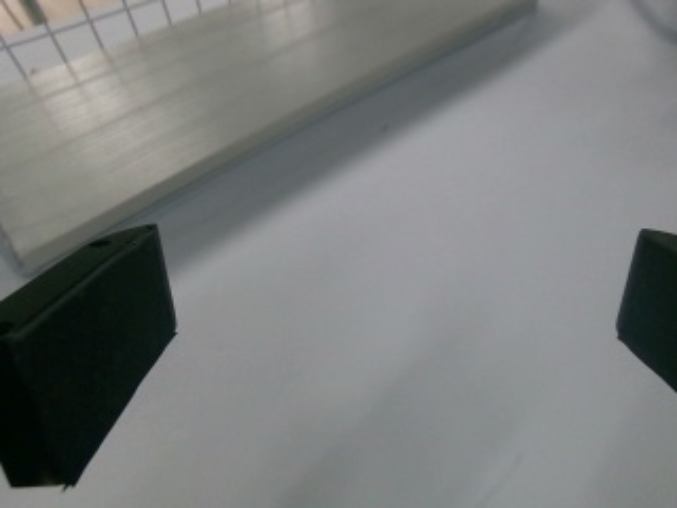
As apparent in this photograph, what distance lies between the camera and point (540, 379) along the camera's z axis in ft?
0.557

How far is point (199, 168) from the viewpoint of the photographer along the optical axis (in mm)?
240

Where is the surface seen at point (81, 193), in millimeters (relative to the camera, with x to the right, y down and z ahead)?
(-124, -29, 229)

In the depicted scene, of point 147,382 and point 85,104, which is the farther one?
point 85,104

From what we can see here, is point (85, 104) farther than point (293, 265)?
Yes

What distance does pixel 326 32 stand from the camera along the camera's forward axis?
32.1cm

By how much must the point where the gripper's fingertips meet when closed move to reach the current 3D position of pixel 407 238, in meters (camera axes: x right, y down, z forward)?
(0.017, -0.010, 0.107)

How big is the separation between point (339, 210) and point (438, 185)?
0.054m

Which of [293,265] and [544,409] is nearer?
[544,409]

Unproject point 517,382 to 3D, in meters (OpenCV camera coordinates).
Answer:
(0.068, 0.049, 0.170)

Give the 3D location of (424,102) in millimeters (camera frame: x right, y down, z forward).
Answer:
(54, -95, 285)

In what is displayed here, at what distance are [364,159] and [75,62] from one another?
210mm

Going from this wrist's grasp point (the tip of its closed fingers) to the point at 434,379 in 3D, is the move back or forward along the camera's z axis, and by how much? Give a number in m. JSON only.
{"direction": "forward", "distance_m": 0.062}

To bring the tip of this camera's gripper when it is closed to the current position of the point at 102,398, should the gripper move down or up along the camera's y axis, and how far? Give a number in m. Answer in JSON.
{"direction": "down", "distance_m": 0.021}

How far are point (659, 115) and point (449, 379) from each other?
22.4cm

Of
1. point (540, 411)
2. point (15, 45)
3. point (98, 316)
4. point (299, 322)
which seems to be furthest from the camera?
point (15, 45)

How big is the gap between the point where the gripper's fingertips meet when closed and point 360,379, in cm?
7.9

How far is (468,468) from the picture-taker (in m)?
0.152

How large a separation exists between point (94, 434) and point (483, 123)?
0.256m

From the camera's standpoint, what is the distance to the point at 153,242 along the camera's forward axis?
0.087 m

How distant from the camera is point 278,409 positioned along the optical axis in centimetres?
16.9

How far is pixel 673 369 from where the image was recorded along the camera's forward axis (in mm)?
78

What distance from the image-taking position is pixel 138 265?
0.272ft

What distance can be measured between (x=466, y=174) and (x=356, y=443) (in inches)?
5.90

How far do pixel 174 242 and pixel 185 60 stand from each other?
0.487 ft

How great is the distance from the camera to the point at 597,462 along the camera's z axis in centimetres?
15.0

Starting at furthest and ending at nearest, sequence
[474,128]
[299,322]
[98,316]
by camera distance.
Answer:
1. [474,128]
2. [299,322]
3. [98,316]
